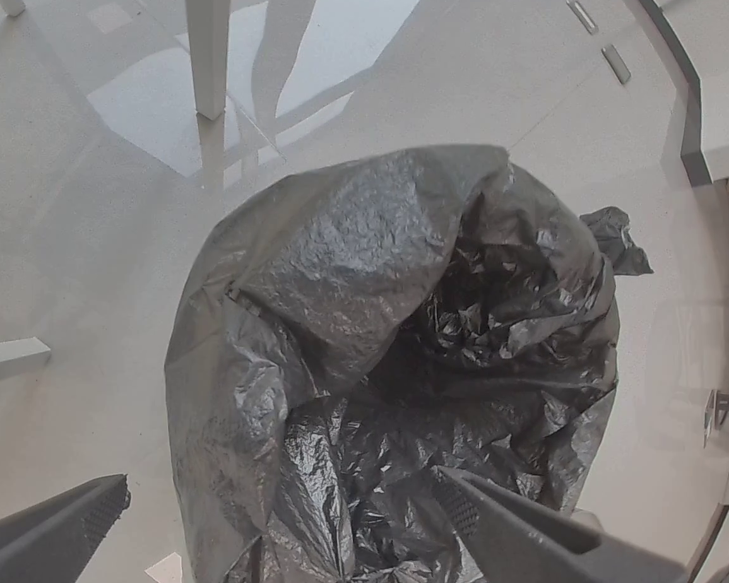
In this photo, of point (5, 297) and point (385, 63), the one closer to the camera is point (5, 297).
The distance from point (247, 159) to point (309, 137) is 0.081 m.
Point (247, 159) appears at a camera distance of 0.336 m.
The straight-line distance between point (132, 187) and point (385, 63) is 0.378 m.
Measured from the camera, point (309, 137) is 0.368 m away.
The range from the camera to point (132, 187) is 0.281 m.
